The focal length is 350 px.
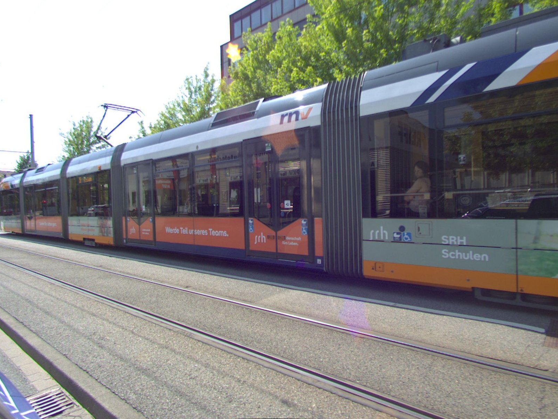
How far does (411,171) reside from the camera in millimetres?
4531

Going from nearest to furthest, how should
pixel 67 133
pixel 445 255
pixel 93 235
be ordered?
1. pixel 445 255
2. pixel 93 235
3. pixel 67 133

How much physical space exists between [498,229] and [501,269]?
441mm

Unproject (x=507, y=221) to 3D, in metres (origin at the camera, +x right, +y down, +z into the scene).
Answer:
(2.58, 0.13, 3.95)

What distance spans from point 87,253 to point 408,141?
10153mm

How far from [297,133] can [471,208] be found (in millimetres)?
2839

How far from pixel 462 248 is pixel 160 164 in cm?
705

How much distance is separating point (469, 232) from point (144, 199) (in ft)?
27.8

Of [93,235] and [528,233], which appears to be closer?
[528,233]

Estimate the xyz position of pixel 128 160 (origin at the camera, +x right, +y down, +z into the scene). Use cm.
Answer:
(-427, -135, 982)

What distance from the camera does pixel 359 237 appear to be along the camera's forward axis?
17.3 ft

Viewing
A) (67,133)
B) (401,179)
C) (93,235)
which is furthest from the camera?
(67,133)

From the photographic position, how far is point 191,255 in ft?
26.0

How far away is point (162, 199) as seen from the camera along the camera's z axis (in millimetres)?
8681

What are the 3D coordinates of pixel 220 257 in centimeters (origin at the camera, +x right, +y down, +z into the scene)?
(-121, 98, 723)

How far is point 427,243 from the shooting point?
454 centimetres

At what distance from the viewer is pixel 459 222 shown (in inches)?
169

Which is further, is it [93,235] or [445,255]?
[93,235]

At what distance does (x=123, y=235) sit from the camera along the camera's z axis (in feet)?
33.5

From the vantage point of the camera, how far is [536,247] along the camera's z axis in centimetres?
379

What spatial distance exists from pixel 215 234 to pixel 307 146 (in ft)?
9.34

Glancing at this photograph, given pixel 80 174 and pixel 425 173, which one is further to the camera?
pixel 80 174

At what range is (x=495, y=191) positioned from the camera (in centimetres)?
404
